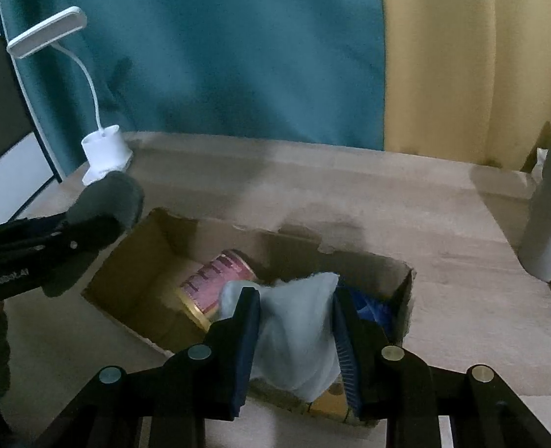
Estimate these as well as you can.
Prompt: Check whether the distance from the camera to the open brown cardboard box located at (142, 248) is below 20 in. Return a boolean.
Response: true

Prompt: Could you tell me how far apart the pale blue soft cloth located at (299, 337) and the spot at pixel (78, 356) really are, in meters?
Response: 0.287 m

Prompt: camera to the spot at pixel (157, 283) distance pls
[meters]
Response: 0.311 m

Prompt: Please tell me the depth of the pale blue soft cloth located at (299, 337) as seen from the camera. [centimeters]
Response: 10.3 cm

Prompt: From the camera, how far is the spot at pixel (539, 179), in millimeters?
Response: 315 mm

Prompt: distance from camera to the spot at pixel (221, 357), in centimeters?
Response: 7.8 cm

